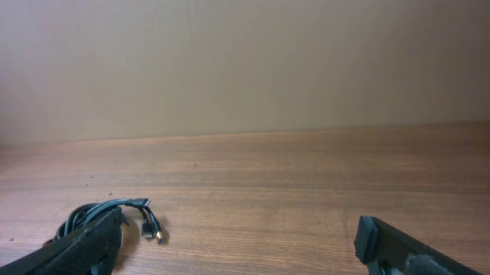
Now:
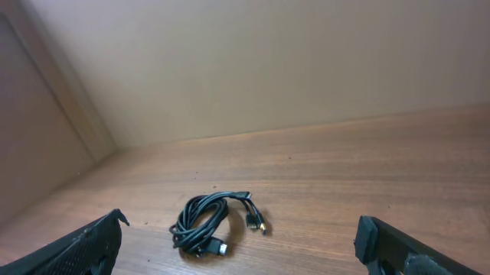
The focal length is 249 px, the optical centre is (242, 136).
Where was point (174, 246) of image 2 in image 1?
hidden
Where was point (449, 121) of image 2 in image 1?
[329, 139]
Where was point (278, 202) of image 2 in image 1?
[178, 209]
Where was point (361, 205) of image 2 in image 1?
[255, 210]
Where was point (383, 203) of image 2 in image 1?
[273, 208]
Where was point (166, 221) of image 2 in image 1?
[41, 236]
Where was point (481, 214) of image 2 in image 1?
[341, 214]
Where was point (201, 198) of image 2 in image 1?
[92, 206]
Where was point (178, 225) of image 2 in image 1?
[55, 240]
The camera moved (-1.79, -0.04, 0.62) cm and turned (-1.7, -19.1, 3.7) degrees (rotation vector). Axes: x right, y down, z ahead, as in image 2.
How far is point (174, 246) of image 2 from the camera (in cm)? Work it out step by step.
Match in image 1: hidden, so can't triangulate
Depth ≈ 36.3 cm
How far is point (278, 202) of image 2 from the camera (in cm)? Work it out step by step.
Match in image 1: (178, 209)
Lens distortion: small
With the camera's turn undone = (178, 209) rotated by (1.7, 19.1, -3.7) degrees = (267, 200)
Disparity in x = 267 - 278 = -11 px
Pixels from centre = 267 - 242 = 25 px
Depth = (focal length * move right - pixels from centre * move ahead) / disparity = (249 * (-1.79) - 25 * 0.62) / (-11) = (-445.71 - 15.5) / (-11) = -461.21 / (-11) = 41.9 cm
